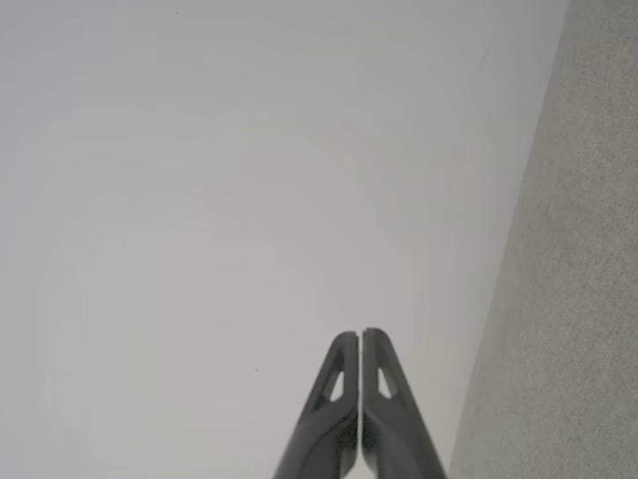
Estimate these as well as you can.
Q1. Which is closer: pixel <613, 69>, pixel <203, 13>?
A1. The nearer one is pixel <613, 69>.

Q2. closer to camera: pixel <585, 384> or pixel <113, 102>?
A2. Should be pixel <585, 384>.

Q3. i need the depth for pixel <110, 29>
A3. Roughly 46.0 centimetres from the viewpoint.

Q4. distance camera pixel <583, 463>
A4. It's roughly 23.9 centimetres from the lens.

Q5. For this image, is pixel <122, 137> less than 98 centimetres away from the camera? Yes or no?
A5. yes

